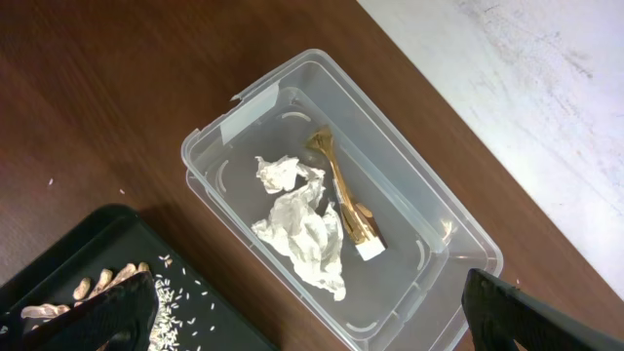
Prompt: What left-right shift would put the TCP in line with the black tray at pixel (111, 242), in cm?
Response: left: 21.4

Prompt: From this vantage point, how far off is the black tray, in cm? Digits only.
Response: 33.4

